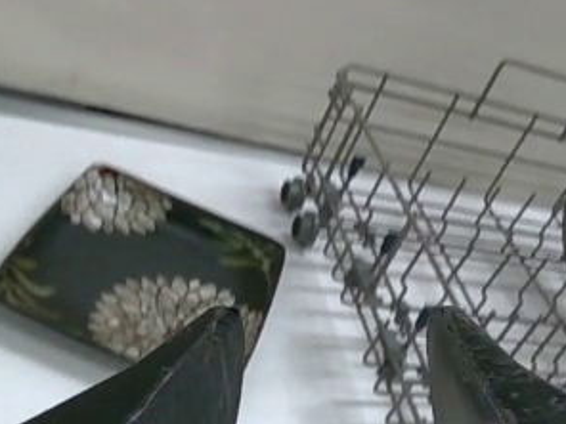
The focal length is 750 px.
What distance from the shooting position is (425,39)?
0.83 m

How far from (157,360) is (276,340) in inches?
20.19

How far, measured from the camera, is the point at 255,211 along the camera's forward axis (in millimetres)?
750

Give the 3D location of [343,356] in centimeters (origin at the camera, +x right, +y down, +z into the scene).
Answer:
(5.2, 12.3, 63.3)

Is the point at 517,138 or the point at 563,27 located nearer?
the point at 563,27

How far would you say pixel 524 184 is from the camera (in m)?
1.01

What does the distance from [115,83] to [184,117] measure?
0.08 meters

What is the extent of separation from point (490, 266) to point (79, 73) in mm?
481

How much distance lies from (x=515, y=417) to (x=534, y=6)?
837mm

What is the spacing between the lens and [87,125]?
0.76 meters

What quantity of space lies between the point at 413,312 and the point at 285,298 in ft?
0.40

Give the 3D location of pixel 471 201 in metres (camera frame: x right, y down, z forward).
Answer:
(0.241, -0.013, 0.940)

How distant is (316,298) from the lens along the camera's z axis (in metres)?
0.68

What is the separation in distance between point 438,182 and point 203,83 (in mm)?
342

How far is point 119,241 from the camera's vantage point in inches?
24.62

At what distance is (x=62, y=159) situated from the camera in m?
0.70

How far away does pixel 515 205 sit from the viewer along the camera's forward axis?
98.9 centimetres

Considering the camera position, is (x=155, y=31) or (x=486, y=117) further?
(x=486, y=117)

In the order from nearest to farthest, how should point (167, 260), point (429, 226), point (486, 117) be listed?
point (167, 260), point (429, 226), point (486, 117)

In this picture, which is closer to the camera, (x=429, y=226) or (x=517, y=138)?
(x=429, y=226)

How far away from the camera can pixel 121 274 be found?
60.1 cm

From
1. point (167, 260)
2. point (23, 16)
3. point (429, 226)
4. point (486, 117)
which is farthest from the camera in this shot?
point (486, 117)

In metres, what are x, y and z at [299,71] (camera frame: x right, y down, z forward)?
(0.019, -0.152, 0.822)
